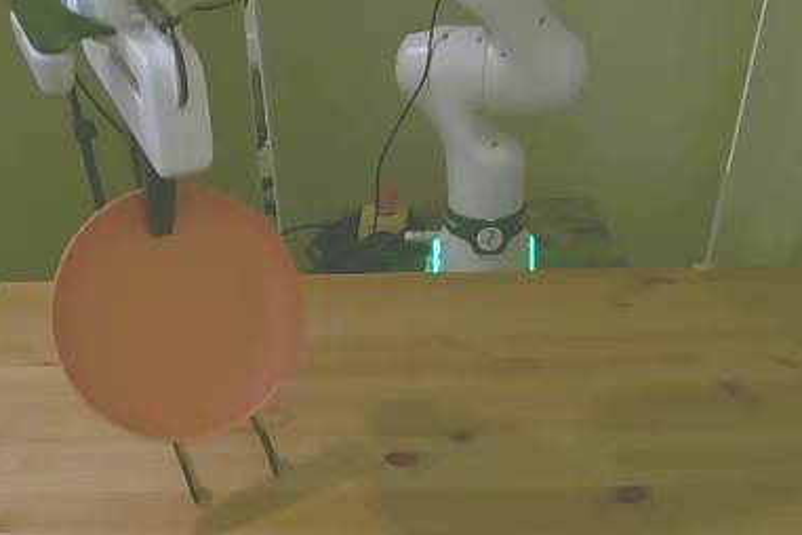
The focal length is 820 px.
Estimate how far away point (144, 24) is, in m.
0.49
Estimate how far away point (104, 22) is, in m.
0.51
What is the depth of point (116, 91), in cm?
54.8
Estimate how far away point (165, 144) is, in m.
0.49
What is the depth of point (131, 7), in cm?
48.7
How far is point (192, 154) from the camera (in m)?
0.50
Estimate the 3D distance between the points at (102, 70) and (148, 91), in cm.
12.9
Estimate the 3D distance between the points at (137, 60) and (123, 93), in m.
0.07
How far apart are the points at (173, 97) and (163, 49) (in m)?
0.03
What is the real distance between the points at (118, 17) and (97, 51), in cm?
9.1
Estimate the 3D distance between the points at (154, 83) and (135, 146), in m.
0.12
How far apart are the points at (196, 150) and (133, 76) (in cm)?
6.1
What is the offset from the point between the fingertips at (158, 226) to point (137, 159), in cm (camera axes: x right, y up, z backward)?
-0.1, 4.1, 5.4
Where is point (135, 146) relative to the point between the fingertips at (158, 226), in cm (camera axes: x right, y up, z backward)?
-0.1, 4.8, 5.9
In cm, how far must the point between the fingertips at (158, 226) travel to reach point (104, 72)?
12.0
